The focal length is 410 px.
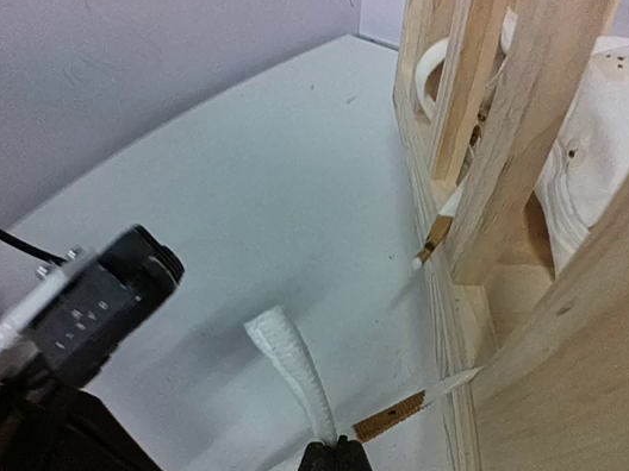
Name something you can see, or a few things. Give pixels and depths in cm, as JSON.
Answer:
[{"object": "pet bed", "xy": [592, 443], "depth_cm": 7.1}]

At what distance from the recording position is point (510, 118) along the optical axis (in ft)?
0.405

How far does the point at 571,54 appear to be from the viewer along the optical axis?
9.2cm

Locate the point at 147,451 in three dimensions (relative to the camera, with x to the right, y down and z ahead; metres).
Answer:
(-0.115, 0.144, 0.234)

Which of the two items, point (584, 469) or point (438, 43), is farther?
point (438, 43)

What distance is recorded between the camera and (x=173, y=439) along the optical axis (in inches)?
9.50

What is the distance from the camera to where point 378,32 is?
681 millimetres

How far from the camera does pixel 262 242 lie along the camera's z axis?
13.84 inches

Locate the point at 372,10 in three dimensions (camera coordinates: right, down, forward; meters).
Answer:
(0.100, -0.408, 0.658)

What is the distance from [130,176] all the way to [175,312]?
18.5cm

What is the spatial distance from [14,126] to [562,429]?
0.497 meters

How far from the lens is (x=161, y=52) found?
1.471 ft

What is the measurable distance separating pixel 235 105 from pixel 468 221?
1.325ft

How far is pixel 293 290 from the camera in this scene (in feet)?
1.049

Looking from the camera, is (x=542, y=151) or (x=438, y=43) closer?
(x=542, y=151)

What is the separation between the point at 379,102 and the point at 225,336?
35.3 centimetres

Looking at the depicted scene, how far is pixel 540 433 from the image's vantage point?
94 millimetres

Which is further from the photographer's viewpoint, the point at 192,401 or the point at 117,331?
the point at 192,401
